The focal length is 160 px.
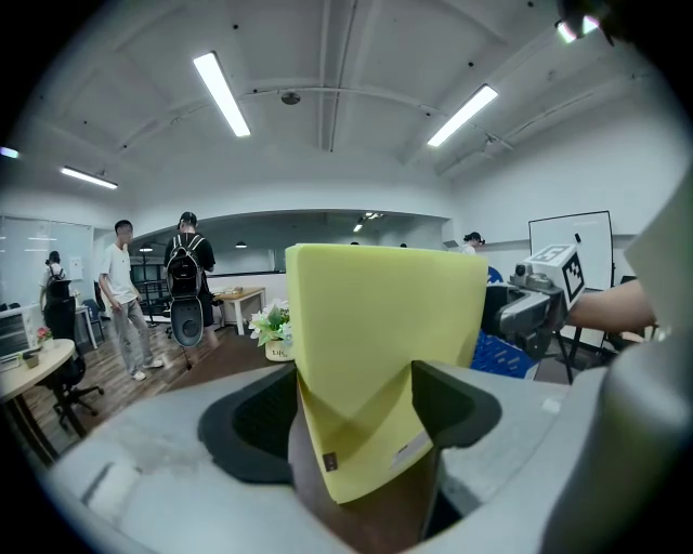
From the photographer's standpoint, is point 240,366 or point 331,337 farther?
point 240,366

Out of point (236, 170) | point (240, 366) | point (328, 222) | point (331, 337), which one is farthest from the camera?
point (328, 222)

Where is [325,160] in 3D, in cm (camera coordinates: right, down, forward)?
(-49.7, -229.9, 262.3)

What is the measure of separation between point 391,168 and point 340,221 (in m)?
2.703

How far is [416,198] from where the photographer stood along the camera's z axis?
9.713 ft

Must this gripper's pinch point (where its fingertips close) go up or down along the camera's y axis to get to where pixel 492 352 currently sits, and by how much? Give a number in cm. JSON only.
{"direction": "down", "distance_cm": 13.0}

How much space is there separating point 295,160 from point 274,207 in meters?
0.984

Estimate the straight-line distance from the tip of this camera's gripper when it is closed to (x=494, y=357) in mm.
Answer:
452

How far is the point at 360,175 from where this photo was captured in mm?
2757

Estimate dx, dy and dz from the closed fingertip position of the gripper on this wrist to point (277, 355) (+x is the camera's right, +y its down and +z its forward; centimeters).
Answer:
(-25.5, 18.8, 38.2)

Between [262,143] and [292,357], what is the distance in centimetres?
370.3

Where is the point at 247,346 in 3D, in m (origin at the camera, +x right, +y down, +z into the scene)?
(-0.433, 0.264, 0.585)

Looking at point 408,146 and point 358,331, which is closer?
point 358,331

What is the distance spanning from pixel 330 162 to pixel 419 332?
3.457 m

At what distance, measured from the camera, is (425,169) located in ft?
9.589

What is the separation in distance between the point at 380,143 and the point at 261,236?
4.272m

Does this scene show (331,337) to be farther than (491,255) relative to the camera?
No

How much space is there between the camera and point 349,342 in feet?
0.233

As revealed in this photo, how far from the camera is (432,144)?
174.6cm

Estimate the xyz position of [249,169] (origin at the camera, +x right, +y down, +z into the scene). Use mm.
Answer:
(-1909, -2131, 2395)

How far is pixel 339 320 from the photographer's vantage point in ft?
0.226

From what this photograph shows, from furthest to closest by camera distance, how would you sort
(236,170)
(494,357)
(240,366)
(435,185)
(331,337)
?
1. (435,185)
2. (236,170)
3. (240,366)
4. (494,357)
5. (331,337)

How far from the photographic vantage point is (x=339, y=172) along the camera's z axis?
2.694 metres

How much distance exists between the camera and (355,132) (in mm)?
2249

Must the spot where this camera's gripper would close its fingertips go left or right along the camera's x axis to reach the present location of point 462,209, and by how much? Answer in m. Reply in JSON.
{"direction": "right", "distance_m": 2.325}

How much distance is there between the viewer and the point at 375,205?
285.8 centimetres

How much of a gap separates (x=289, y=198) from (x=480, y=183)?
11.682 ft
